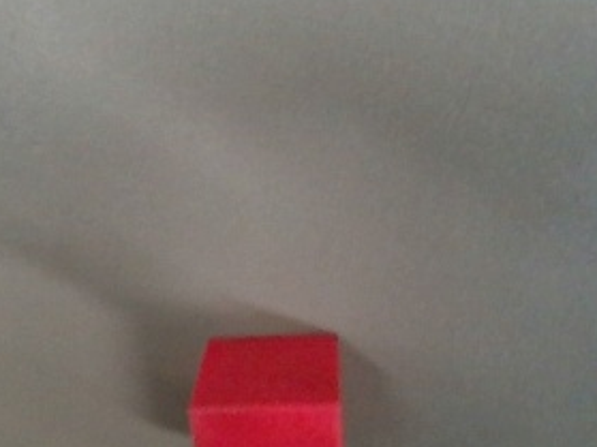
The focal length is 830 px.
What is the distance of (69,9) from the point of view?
6.78 inches

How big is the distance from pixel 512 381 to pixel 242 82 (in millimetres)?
91

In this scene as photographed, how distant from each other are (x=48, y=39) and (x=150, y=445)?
10.1 centimetres

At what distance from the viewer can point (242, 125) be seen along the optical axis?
0.586 feet

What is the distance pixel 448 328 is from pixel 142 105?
84 millimetres

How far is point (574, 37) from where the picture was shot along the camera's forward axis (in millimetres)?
172

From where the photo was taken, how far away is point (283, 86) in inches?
6.92

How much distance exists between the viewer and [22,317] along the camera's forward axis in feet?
0.637

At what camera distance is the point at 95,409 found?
0.660ft

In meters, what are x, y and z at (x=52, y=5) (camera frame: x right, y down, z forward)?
(-0.052, -0.046, 0.172)

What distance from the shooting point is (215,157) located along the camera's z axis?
18.1cm

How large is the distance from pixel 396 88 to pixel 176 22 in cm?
4.8

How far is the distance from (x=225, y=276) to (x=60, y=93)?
55 mm

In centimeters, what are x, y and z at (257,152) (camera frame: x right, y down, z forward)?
(-0.9, -1.5, 18.0)

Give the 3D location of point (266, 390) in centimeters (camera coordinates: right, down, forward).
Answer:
(-0.7, 3.5, 17.4)

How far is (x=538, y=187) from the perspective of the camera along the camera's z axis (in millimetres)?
180

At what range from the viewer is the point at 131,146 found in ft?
0.593

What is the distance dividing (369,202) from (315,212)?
0.039 ft
